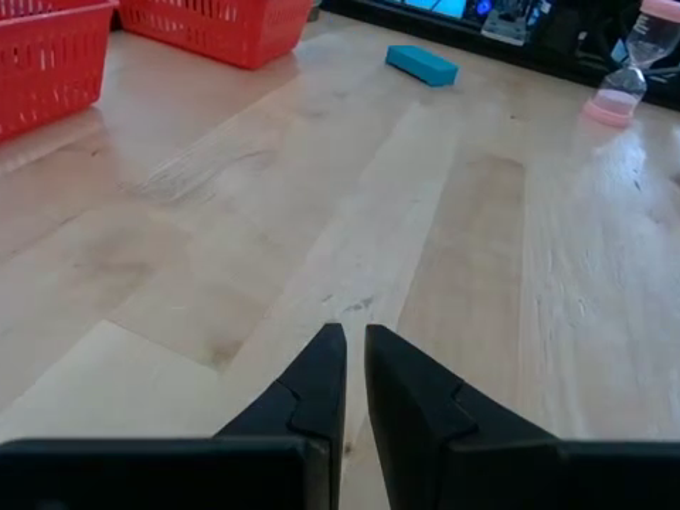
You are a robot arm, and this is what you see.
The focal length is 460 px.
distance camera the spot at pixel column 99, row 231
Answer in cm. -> Approx. 18.3 cm
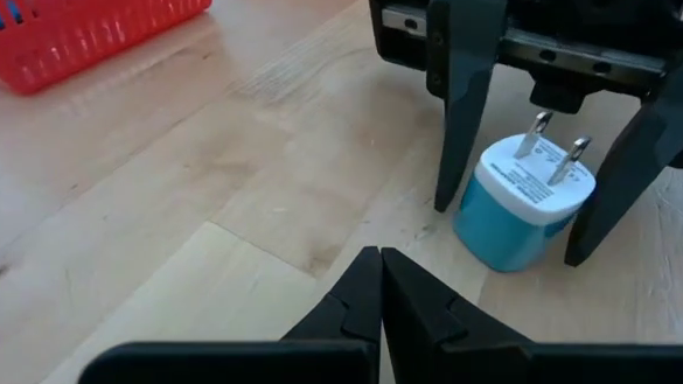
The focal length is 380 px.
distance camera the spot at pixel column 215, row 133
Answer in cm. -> Approx. 16.4 cm
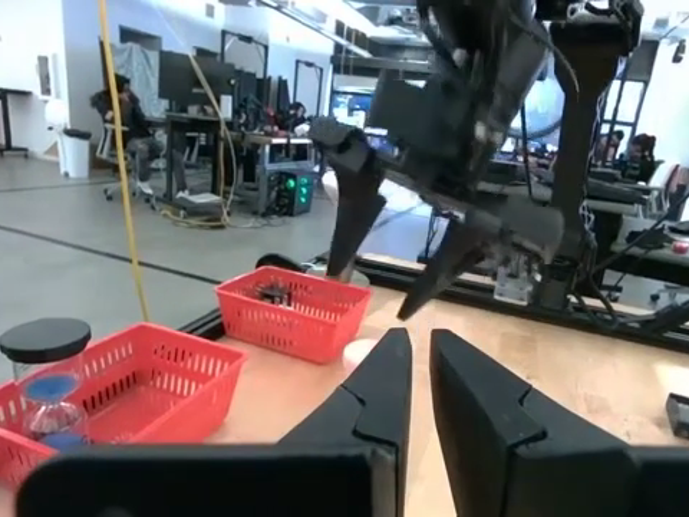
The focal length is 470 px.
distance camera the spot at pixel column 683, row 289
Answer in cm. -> Approx. 91.1 cm
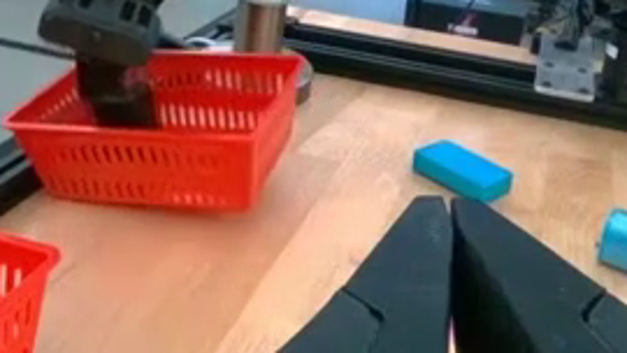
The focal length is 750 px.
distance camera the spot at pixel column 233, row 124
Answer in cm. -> Approx. 52.3 cm
